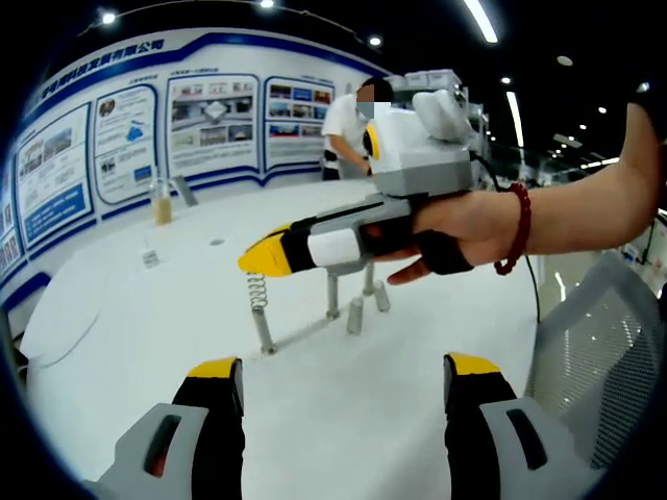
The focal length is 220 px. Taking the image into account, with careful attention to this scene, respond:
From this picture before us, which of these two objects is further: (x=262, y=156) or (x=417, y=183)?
(x=262, y=156)

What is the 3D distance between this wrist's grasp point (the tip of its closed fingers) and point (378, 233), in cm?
7.8

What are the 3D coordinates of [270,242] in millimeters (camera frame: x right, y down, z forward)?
(-46, -9, 142)

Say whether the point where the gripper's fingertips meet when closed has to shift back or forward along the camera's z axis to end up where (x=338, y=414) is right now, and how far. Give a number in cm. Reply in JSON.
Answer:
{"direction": "forward", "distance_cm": 3.4}

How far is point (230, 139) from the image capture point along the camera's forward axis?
69.36 inches

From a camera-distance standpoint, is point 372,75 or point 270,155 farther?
point 372,75

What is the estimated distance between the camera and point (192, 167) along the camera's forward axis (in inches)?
63.50

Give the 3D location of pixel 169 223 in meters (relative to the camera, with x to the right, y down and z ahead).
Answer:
(-0.627, -0.117, 0.636)

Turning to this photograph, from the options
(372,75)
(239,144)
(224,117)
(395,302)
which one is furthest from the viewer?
(372,75)

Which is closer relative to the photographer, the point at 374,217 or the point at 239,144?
the point at 374,217

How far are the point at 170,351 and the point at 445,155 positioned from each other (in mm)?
323

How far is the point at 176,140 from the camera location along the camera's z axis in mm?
1388

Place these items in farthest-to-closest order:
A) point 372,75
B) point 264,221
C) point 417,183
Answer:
point 372,75, point 264,221, point 417,183

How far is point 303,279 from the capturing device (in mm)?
337

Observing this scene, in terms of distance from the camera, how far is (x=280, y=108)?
196.1 cm

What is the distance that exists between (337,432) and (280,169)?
251.3cm

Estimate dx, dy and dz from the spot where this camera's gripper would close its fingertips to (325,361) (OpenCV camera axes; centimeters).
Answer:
(-1.7, 4.8, 8.6)

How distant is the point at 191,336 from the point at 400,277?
0.247 meters

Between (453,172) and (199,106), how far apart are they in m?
2.278

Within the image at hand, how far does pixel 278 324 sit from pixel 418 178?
21.6cm

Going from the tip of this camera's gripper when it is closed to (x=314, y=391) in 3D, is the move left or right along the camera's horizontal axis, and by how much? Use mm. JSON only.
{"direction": "left", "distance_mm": 26}

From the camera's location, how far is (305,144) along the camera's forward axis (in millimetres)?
2368

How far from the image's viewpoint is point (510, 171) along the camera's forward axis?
3.790m

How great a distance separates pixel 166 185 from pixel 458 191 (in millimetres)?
882

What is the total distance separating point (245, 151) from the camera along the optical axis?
6.327ft

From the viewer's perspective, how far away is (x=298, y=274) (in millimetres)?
352

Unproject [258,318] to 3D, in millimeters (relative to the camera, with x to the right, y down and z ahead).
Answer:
(-72, 57, 184)
